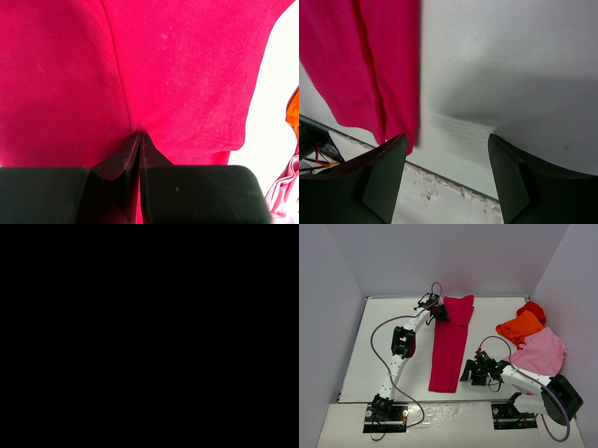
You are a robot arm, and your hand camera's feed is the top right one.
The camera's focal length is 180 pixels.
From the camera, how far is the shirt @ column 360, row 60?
17.6 cm
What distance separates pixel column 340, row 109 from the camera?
24.4 cm
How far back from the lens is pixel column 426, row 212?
32.0 cm
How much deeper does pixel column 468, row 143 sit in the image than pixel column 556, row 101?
6.1 cm
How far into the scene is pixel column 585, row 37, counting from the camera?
9.1 cm
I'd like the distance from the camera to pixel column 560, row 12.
9.1 cm
